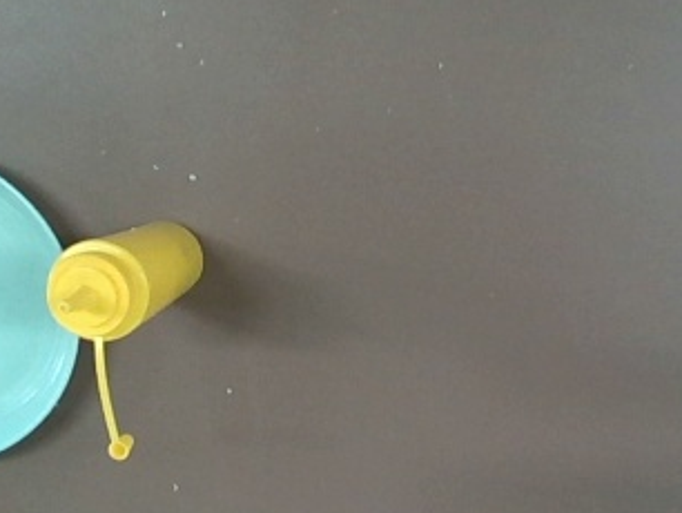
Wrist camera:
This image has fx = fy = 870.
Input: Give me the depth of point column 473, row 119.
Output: About 52.5 centimeters.
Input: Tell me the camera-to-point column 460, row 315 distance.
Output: About 54.0 centimeters.
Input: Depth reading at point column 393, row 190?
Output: About 53.3 centimeters.
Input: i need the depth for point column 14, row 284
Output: About 54.3 centimeters.
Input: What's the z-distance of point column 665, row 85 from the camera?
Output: About 51.8 centimeters.
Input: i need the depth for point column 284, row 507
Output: About 56.3 centimeters.
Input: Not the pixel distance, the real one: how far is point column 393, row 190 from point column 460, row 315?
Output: About 8.8 centimeters.
